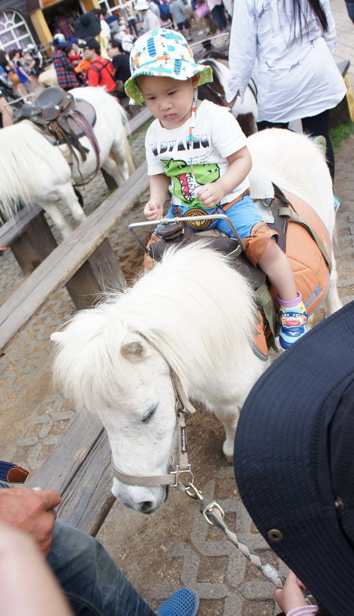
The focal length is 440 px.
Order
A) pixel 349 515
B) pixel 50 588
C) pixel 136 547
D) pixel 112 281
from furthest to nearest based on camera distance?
1. pixel 112 281
2. pixel 136 547
3. pixel 349 515
4. pixel 50 588

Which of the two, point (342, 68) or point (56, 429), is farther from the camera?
point (342, 68)

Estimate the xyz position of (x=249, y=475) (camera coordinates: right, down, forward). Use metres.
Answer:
(0.13, 0.31, 0.80)

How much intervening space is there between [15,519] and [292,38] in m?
3.50

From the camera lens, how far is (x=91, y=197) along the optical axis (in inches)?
291

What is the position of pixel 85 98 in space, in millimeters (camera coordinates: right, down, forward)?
(-1198, -2738, 5715)

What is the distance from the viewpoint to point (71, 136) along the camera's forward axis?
4992 millimetres

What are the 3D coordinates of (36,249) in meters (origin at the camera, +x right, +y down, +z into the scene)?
(-1.75, -0.73, 5.45)

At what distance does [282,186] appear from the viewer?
2719mm

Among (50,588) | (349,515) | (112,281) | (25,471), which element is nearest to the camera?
(50,588)

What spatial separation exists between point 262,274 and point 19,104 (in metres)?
11.6

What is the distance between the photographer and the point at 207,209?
2.17m

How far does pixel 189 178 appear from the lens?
2203 mm

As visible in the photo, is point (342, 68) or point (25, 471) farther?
point (342, 68)

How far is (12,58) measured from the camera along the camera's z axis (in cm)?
1497

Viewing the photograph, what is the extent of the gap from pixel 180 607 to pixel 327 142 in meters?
3.42

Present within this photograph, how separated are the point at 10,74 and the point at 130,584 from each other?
16563 mm

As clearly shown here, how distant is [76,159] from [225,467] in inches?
155

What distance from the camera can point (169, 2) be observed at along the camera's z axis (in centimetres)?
1984

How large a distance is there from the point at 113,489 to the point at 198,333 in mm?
659

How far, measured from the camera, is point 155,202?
7.38 ft

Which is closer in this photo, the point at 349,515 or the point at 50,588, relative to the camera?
the point at 50,588

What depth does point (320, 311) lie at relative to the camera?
3.37m
